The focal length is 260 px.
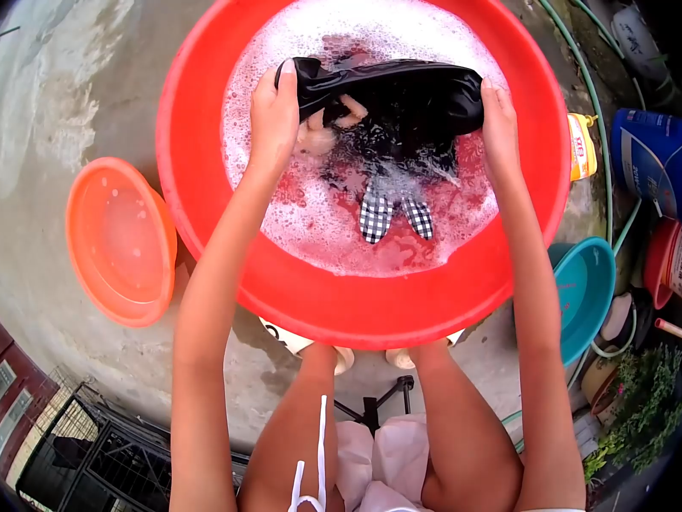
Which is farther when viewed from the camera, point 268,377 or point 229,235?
point 268,377

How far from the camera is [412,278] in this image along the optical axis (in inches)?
17.19

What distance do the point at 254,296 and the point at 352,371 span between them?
1.225ft

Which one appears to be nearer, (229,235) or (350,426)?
(229,235)

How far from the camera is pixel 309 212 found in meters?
0.409

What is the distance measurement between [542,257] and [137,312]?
718 mm

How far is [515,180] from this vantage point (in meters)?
0.226

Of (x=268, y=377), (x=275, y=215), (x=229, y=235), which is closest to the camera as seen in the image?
(x=229, y=235)

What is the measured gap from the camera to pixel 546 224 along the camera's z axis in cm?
29.8

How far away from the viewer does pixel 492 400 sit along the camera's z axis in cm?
65.1

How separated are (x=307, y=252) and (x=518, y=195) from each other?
0.330 m

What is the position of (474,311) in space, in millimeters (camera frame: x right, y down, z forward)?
(191, 80, 335)

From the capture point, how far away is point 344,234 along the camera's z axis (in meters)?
0.418

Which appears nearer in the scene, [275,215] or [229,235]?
[229,235]

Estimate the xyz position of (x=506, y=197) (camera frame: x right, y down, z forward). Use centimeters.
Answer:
(17.8, -6.2, 23.6)

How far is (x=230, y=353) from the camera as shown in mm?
582

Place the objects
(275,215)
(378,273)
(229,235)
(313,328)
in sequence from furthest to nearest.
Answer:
(378,273), (275,215), (313,328), (229,235)

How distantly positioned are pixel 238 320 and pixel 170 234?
0.257 metres

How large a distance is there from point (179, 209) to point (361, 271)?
307 millimetres

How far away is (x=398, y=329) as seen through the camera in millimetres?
354

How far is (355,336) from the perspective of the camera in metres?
0.344

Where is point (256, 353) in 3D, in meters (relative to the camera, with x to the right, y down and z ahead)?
(-0.202, 0.237, 0.580)

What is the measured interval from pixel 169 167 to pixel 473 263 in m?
0.474
